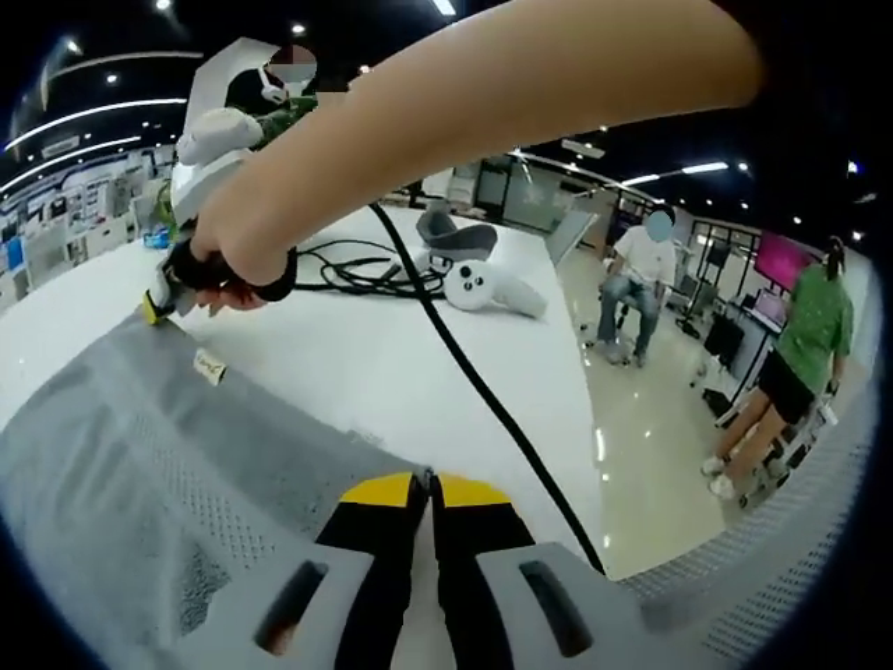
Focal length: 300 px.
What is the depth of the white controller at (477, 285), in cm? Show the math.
True size ≈ 12.1 cm
Edge pixels: (444, 282), (537, 292)
Apparent size = √((537 - 444)² + (292 - 282)²) = 94 px
Distance from the camera = focal length × true size / apparent size = 300 × 12.1 / 94 = 38.6 cm
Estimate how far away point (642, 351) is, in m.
2.076
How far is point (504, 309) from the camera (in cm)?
39.2
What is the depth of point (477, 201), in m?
6.096
